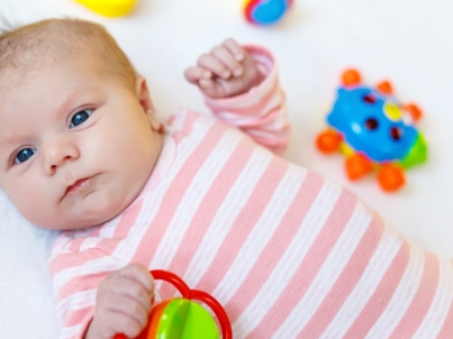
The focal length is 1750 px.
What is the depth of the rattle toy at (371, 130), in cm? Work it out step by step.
Endpoints: (326, 116), (427, 156)
Actual size ~ 7.2 cm
Size in pixels = sqrt((427 - 326)**2 + (156 - 116)**2) = 109 px
Distance from the camera = focal length * actual size / size in pixels = 1750 * 7.2 / 109 = 115.6 cm
